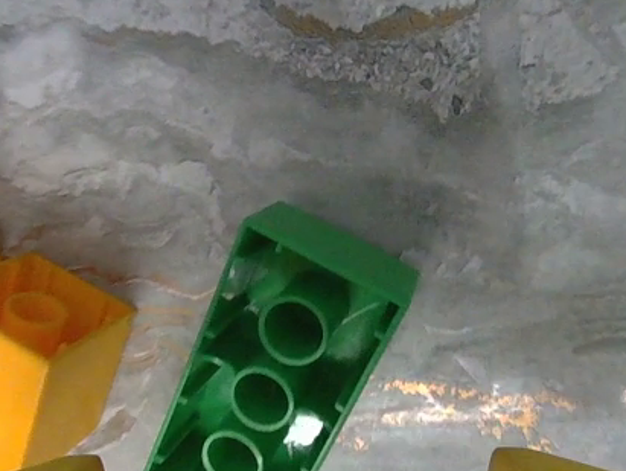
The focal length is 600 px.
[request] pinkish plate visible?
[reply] no
